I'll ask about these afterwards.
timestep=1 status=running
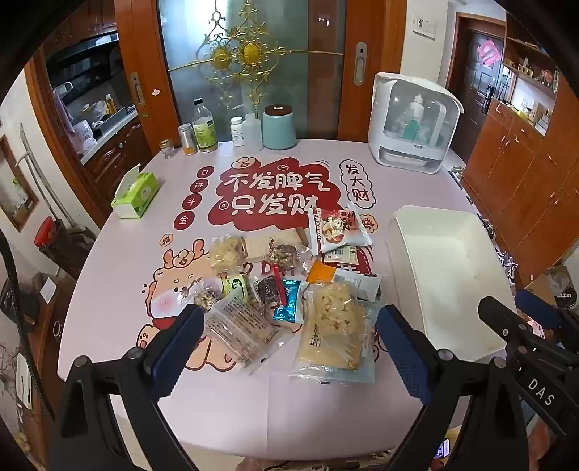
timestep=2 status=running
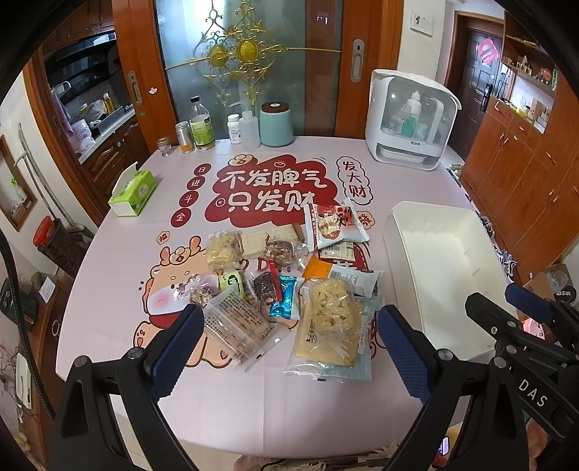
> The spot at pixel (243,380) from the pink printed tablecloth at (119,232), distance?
47.6 cm
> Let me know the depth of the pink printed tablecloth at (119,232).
46.0 cm
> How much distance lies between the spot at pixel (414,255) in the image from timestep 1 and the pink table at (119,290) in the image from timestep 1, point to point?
62.9 cm
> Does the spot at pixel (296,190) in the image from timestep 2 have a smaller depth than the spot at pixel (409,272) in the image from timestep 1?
No
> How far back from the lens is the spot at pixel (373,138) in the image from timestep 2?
55.4 cm
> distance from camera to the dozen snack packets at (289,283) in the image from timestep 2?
36.1 cm
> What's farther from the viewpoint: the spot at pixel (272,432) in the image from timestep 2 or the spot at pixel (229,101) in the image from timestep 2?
The spot at pixel (229,101) in the image from timestep 2
